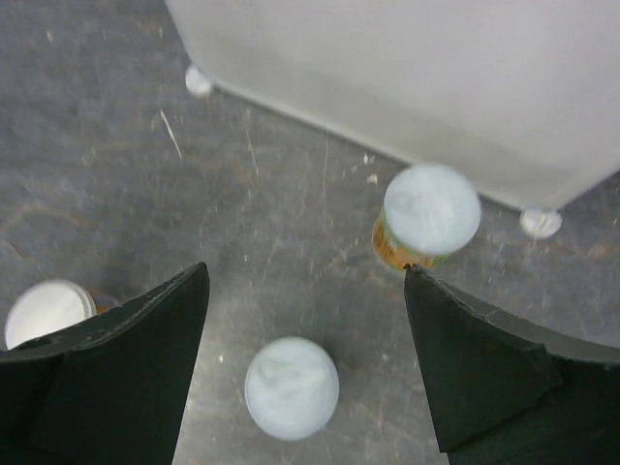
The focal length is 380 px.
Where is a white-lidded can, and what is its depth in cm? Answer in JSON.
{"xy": [48, 312], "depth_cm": 28.7}
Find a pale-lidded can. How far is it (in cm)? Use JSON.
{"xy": [291, 387], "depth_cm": 26.9}
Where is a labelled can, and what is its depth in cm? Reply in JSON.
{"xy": [431, 215], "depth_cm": 29.1}
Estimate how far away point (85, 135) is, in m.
0.427
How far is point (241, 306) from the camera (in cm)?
35.8
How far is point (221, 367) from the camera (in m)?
0.340
